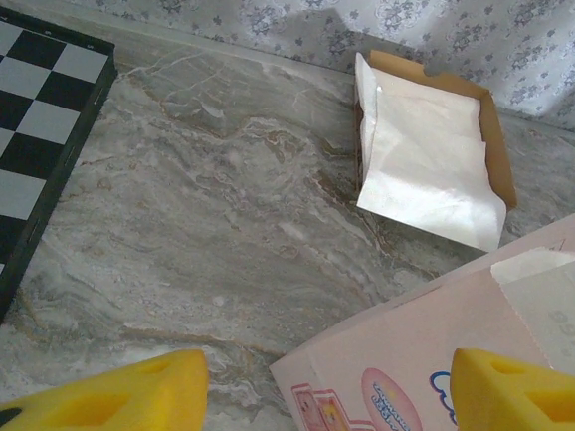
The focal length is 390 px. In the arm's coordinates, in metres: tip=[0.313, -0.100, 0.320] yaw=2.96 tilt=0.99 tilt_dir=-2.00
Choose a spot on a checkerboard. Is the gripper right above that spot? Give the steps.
Checkerboard: pixel (40, 115)
Going straight down, the gripper lands at: (206, 419)
Error right in the picture ~ -0.194 m
Error up in the picture ~ 0.247 m
Picture right, in the arm's axes = (cos(yaw), sin(yaw)) = (cos(2.96), sin(2.96)) = (-0.984, 0.181)
Picture up, in the arm's axes = (-sin(yaw), cos(yaw)) = (-0.181, -0.984)
Move = error right * picture right + error up * picture up = -0.194 * (-0.984, 0.181) + 0.247 * (-0.181, -0.984) = (0.146, -0.278) m
New position = tip + move = (0.313, -0.100) + (0.146, -0.278) = (0.459, -0.378) m
Distance to move = sqrt(0.146**2 + (-0.278)**2) = 0.314 m
Lined up (within 0.02 m)? 0.314 >= 0.02, so no
